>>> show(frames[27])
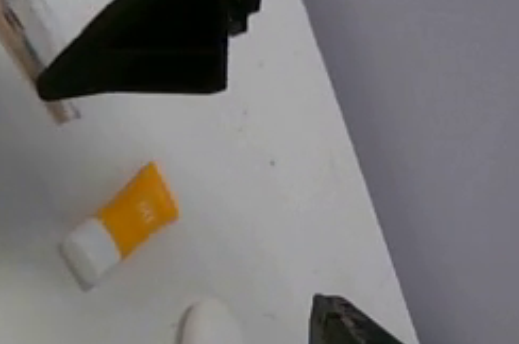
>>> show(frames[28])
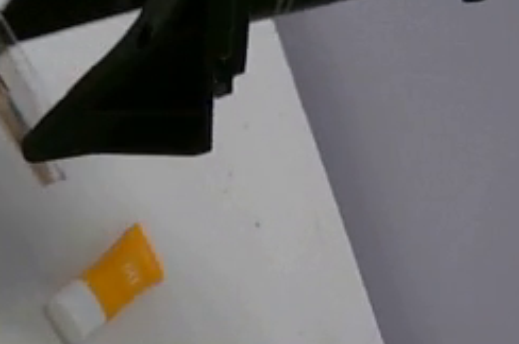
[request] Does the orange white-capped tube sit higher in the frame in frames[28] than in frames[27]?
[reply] No.
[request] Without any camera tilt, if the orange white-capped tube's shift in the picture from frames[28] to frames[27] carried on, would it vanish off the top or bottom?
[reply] Top.
